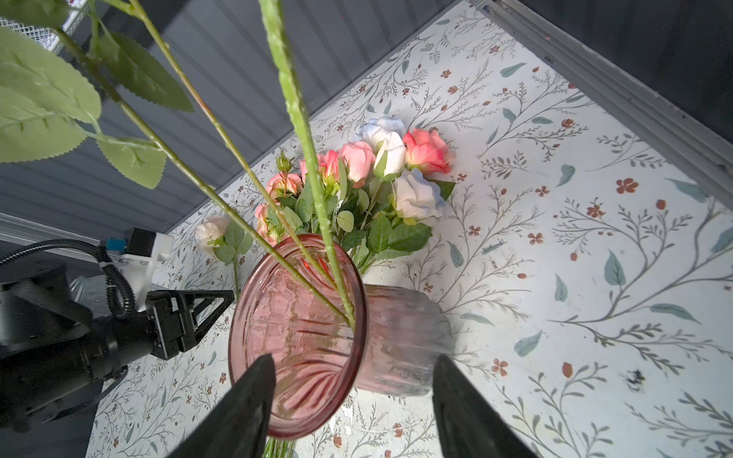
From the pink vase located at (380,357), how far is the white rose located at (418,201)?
Looks like 18.2 cm.

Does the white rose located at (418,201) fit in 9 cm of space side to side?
Yes.

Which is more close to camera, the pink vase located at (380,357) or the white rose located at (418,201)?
Closer: the pink vase

